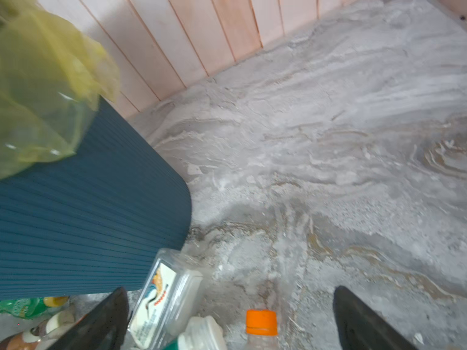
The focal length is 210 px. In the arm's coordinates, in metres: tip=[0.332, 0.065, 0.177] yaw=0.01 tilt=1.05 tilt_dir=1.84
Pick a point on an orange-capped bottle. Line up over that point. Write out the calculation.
Orange-capped bottle: pixel (261, 322)
Where the gripper would land: (290, 304)
Error right in the image ≈ -0.021 m
Error up in the image ≈ -0.014 m
Image right, in the arm's axes = (cos(yaw), sin(yaw)) = (cos(0.01), sin(0.01)) = (1.000, 0.010)
Image up, in the arm's axes = (-sin(yaw), cos(yaw)) = (-0.010, 1.000)
Move = error right × image right + error up × image up = -0.021 × (1.000, 0.010) + (-0.014) × (-0.010, 1.000) = (-0.021, -0.014) m
Target = tip + move = (0.332, 0.065) + (-0.021, -0.014) = (0.311, 0.051) m
Distance to move = √((-0.021)² + (-0.014)²) = 0.025 m
Already lined up (within 0.02 m)? 0.025 ≥ 0.02, so no
